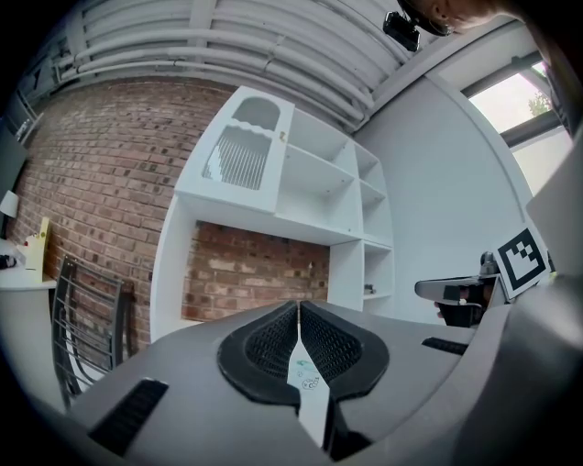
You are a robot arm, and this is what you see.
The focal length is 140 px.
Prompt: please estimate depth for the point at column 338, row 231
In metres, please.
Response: 0.52 m

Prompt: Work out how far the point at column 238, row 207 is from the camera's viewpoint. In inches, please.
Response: 15 in

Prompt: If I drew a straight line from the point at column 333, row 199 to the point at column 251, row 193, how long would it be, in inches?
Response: 21 in

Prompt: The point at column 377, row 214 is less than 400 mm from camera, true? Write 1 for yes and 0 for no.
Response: 0

